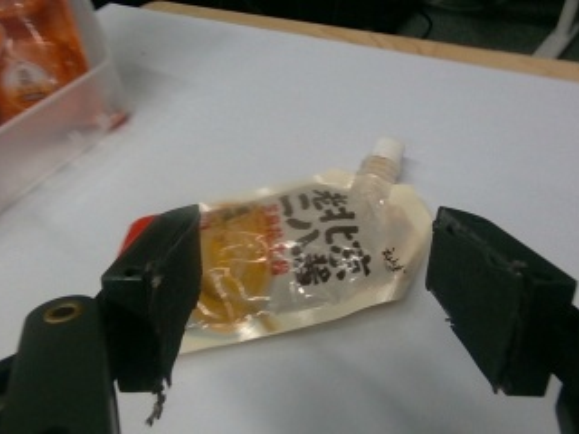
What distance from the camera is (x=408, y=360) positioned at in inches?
6.36

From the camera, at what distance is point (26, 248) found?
0.804ft

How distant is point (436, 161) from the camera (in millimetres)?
231

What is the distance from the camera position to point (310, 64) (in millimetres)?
329

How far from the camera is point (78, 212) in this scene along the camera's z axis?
0.848ft

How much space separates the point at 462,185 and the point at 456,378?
0.105 metres

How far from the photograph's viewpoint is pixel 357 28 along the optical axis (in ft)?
4.775

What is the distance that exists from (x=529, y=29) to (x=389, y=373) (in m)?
1.710

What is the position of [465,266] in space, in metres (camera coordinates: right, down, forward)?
(0.037, 0.011, 0.085)

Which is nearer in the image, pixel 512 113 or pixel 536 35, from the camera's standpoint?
pixel 512 113

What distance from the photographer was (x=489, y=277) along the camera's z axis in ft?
0.253

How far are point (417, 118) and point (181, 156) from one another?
16.3 cm

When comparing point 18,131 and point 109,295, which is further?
point 18,131

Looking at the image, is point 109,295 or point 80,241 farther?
point 80,241

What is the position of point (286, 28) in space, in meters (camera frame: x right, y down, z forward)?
(-0.003, -0.201, 0.417)

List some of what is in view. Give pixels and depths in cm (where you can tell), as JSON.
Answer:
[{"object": "pouch", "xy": [290, 263], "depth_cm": 18.3}, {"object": "clear plastic bin", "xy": [11, 136]}]

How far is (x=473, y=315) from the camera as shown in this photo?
0.272ft

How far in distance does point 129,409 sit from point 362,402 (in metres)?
0.099
